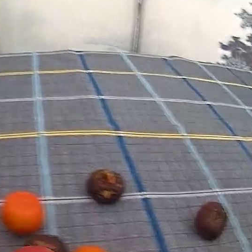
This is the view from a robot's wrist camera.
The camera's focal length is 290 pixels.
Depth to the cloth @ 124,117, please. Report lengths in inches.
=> Around 17.2 inches
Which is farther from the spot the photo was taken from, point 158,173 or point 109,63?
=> Point 109,63
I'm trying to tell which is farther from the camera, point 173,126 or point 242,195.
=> Point 173,126
